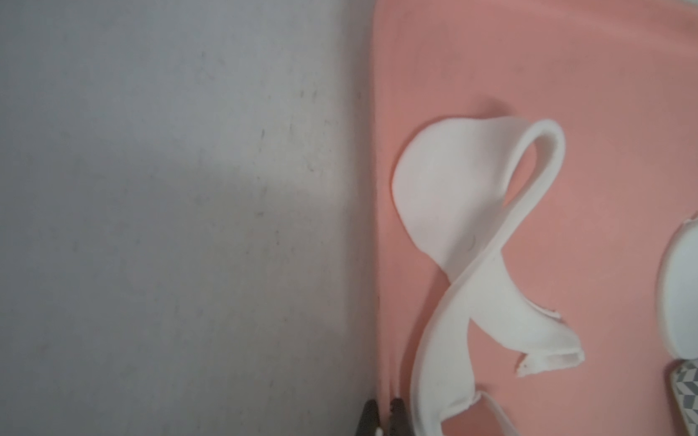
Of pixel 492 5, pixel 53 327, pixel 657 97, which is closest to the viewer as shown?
pixel 53 327

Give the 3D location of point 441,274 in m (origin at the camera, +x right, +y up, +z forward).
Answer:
(0.033, -0.019, 0.098)

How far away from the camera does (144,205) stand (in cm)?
8.1

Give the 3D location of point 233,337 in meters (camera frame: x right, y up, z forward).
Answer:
(-0.035, -0.035, 0.086)

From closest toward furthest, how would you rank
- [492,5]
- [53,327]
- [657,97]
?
1. [53,327]
2. [492,5]
3. [657,97]

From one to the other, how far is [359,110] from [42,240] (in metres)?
0.091

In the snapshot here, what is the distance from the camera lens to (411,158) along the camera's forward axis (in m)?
0.093

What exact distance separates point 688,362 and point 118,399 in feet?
0.786

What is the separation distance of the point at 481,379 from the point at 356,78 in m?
0.109

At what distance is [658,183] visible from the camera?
0.126 metres

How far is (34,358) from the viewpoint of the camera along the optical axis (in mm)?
74

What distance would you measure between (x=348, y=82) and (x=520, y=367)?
11.7 centimetres

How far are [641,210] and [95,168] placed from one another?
20.6cm

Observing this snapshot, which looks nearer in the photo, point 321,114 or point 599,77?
point 321,114

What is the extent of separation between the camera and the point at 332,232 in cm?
9.1

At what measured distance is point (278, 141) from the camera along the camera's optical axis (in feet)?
0.293

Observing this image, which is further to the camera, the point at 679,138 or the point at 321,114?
the point at 679,138

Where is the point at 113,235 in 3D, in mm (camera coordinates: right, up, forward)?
(-63, -5, 79)

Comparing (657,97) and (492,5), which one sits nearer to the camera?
(492,5)

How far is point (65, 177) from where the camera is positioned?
7.7 centimetres

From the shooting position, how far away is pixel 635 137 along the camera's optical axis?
4.84 inches

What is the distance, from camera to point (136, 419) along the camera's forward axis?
79mm

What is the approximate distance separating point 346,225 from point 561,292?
94mm
